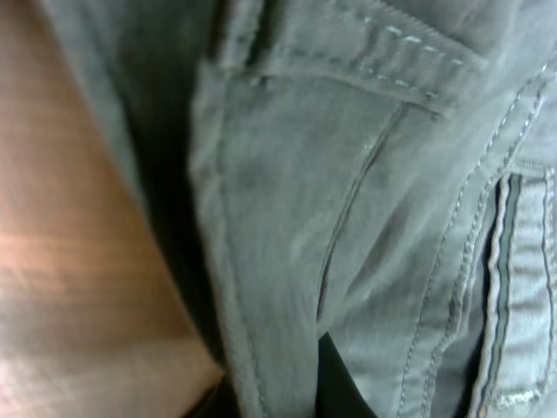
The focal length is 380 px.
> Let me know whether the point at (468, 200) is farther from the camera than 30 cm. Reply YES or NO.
NO
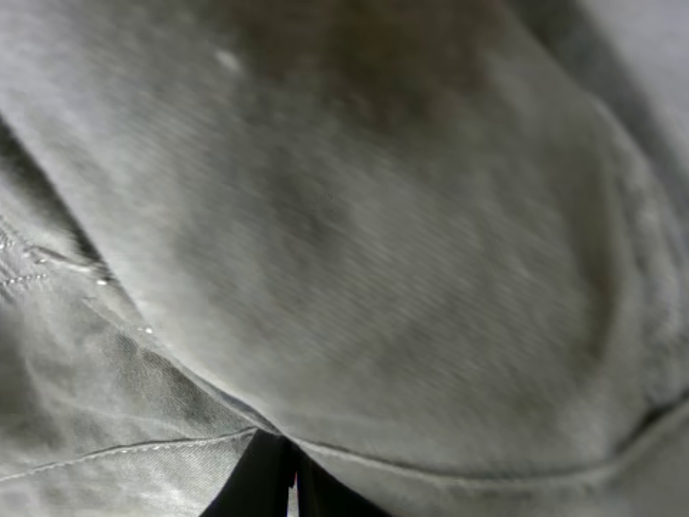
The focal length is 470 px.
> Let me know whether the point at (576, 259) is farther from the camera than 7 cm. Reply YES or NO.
YES
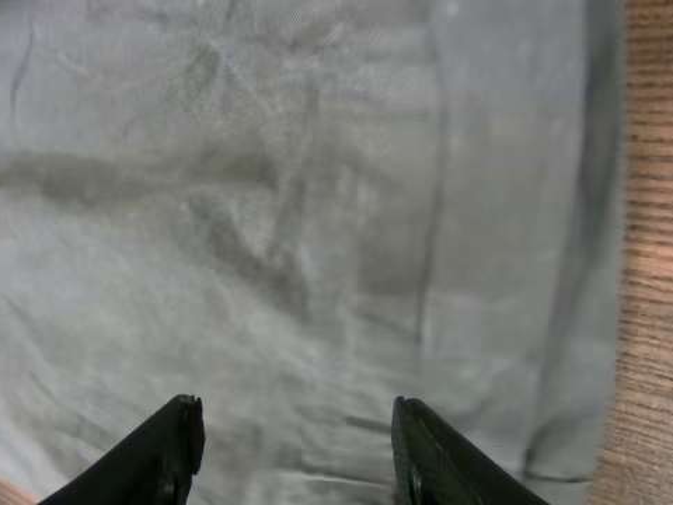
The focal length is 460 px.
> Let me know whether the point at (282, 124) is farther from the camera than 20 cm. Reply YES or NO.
NO
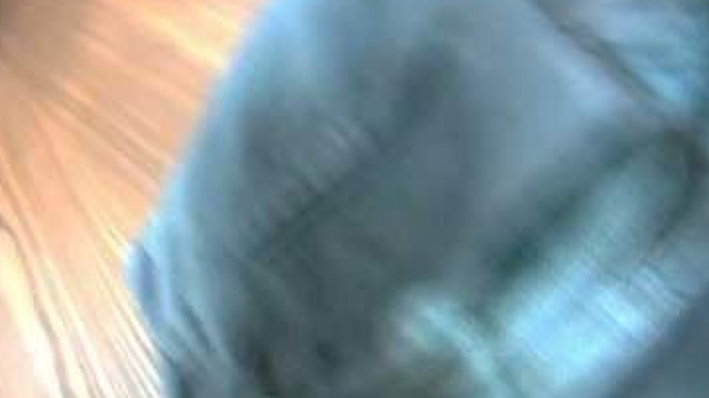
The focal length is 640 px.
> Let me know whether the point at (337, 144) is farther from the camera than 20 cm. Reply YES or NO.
YES
